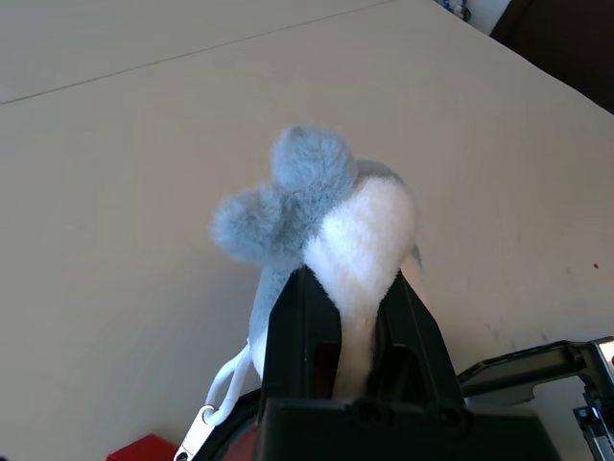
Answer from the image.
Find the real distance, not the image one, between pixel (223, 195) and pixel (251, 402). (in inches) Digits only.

5.5

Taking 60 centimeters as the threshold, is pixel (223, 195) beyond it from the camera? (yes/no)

No.

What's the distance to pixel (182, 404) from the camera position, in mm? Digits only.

190

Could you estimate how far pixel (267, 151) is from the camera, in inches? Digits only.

11.7

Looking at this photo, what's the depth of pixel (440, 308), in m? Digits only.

0.244

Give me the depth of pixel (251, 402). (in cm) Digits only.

18.6

